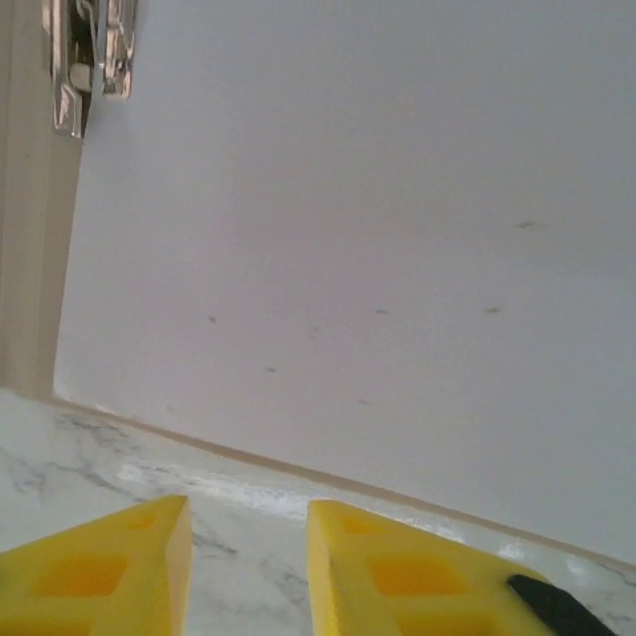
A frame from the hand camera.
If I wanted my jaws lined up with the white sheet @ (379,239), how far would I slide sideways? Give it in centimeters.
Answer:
4.0 centimeters right.
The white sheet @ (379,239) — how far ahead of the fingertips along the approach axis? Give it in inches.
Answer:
3.5 inches.
